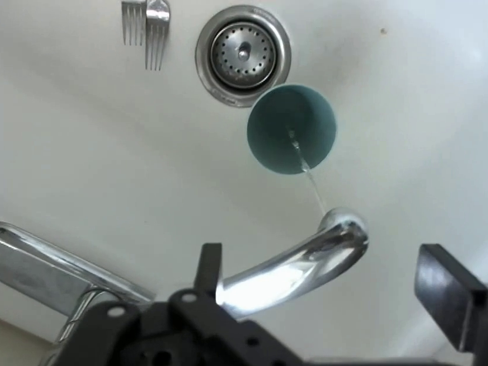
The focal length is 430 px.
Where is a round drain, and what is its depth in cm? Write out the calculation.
Position in the image: (242, 56)
Edge pixels: (202, 82), (281, 26)
Size in pixels = √((281 - 202)² + (82 - 26)²) = 97 px
Real size ≈ 11.6 cm
Depth = focal length · real size / size in pixels = 430 · 11.6 / 97 = 51.4 cm
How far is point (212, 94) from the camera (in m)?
0.547
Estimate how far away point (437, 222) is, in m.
0.599
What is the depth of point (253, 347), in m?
0.091
